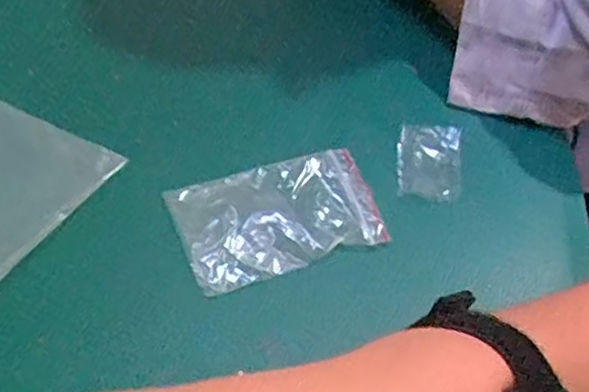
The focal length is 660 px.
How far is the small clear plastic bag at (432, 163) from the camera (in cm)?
43.4
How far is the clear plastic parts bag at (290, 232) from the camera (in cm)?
39.4
